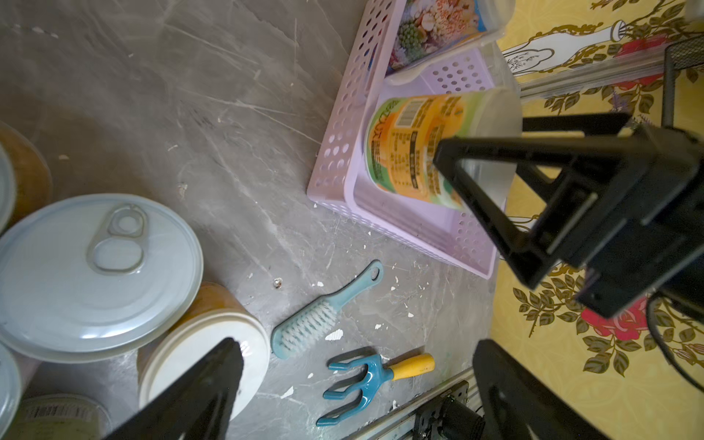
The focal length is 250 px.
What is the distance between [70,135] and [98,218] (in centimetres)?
7.6

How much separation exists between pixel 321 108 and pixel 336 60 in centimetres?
5.6

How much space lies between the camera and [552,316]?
0.630 metres

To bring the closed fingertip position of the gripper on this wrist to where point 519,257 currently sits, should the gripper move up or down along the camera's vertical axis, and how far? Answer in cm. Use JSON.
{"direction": "up", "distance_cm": 3.1}

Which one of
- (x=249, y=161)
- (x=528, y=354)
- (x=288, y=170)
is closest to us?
(x=249, y=161)

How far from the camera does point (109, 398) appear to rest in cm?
16.6

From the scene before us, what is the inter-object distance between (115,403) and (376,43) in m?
0.342

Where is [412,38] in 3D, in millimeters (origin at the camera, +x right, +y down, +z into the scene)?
(58, -163, 245)

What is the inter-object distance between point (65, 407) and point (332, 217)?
225 millimetres

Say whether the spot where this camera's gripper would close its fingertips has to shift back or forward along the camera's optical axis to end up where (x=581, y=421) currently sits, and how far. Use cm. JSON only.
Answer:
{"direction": "back", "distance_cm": 3.6}

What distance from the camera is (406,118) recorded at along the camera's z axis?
0.551ft

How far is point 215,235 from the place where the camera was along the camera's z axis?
202 mm

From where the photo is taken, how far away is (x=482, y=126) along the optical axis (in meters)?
0.136

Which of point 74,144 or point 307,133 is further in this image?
point 307,133

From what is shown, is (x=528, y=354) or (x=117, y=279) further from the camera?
(x=528, y=354)

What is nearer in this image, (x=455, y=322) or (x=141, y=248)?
(x=141, y=248)

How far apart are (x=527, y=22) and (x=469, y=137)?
0.645 metres

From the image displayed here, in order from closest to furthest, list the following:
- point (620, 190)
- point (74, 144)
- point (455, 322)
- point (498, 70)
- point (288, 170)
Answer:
1. point (620, 190)
2. point (74, 144)
3. point (288, 170)
4. point (455, 322)
5. point (498, 70)

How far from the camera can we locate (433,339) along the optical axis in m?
0.454

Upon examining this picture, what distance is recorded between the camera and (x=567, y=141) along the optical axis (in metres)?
0.094

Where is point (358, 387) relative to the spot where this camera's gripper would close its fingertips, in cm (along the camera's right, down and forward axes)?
(0.6, 15.6, 21.6)

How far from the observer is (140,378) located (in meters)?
0.122

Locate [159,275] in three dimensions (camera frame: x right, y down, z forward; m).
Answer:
(-0.104, 0.031, 0.131)

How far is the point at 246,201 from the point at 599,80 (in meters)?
0.899

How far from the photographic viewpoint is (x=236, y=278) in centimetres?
21.5

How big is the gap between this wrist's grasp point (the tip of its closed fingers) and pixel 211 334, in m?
0.090

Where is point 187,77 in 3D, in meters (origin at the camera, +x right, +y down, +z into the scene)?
(-0.124, -0.095, 0.183)
